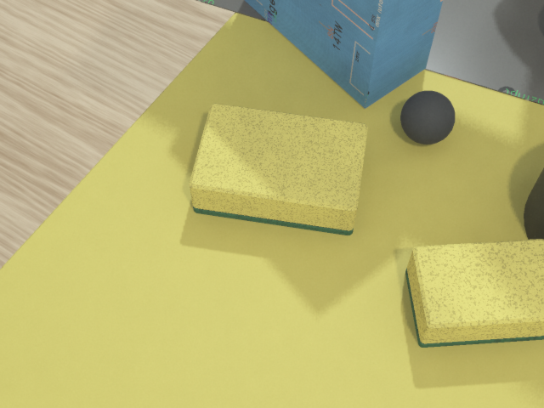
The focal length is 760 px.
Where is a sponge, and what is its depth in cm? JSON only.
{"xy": [279, 168], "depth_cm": 51.7}
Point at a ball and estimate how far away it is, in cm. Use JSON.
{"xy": [427, 117], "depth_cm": 54.1}
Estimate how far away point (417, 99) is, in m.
0.548
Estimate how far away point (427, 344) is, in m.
0.483
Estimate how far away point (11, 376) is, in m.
0.477
